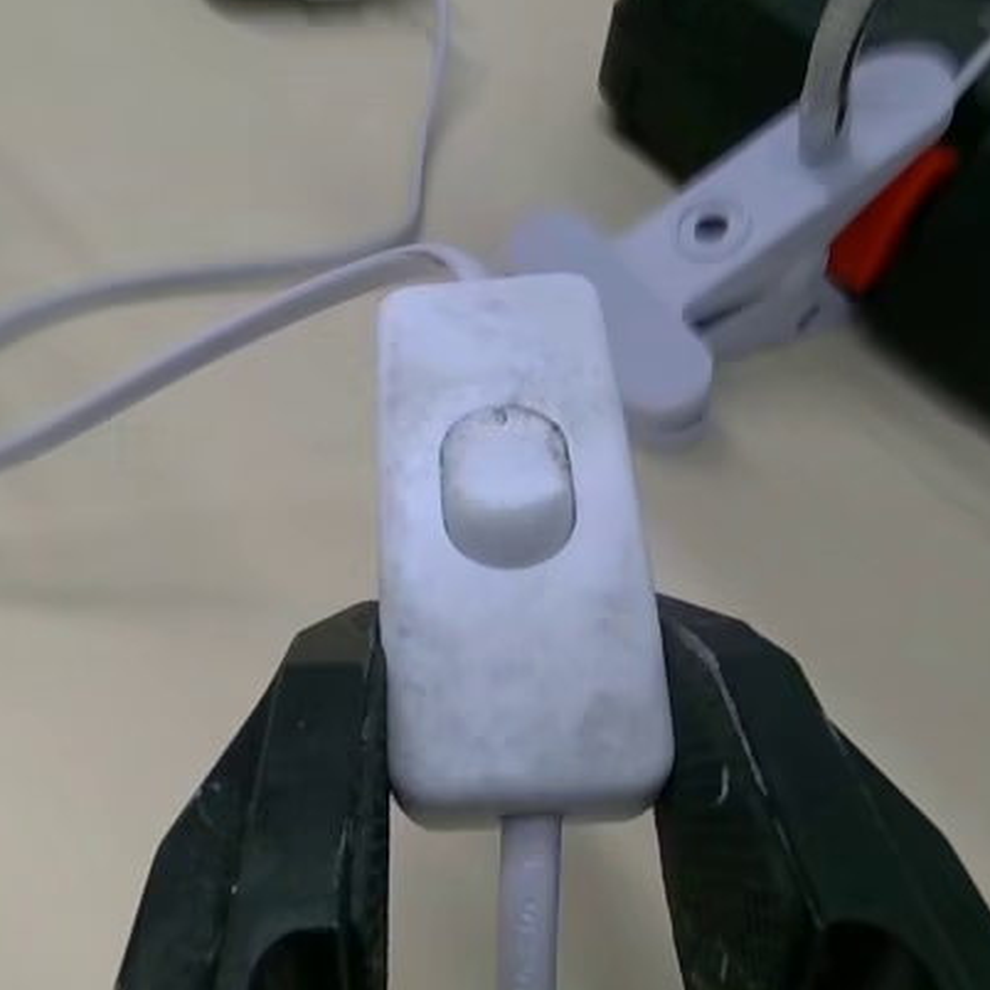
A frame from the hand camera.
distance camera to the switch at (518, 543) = 3 inches
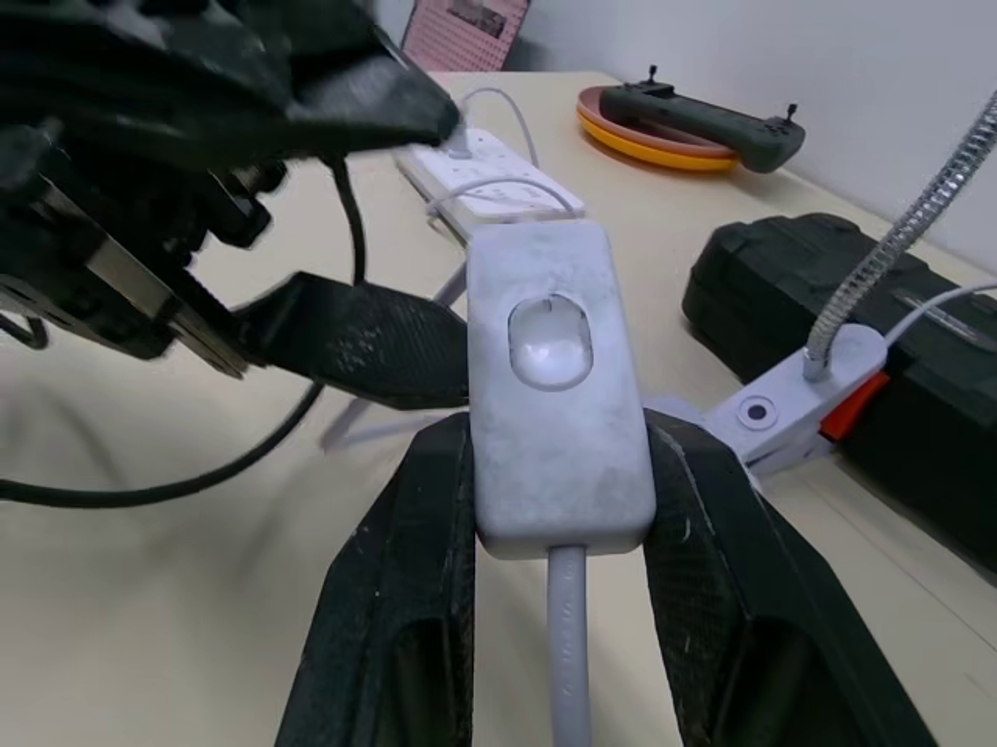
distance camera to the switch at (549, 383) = 4 inches
